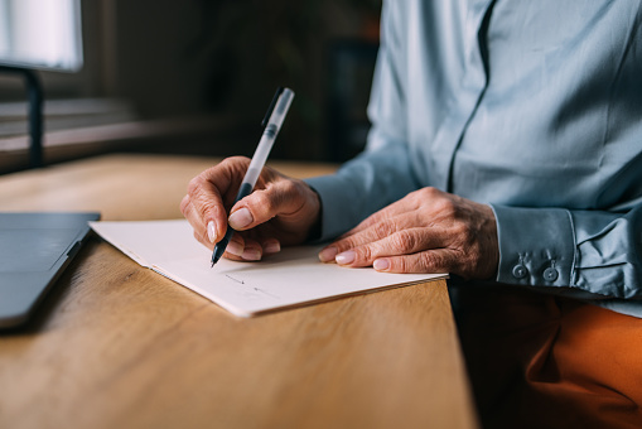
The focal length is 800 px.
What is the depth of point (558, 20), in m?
0.654
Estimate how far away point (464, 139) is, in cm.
70.6
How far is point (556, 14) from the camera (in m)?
0.654
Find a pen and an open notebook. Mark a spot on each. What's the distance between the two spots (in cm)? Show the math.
Pen: at (259, 155), depth ≈ 59.2 cm
Open notebook: at (244, 278), depth ≈ 52.8 cm
Difference across the image ≈ 8.6 cm
Depth difference = 59.2 - 52.8 = 6.4 cm
Straight-line distance = √(difference across the image² + depth difference²) = √(8.6² + 6.4²) = 10.7 cm
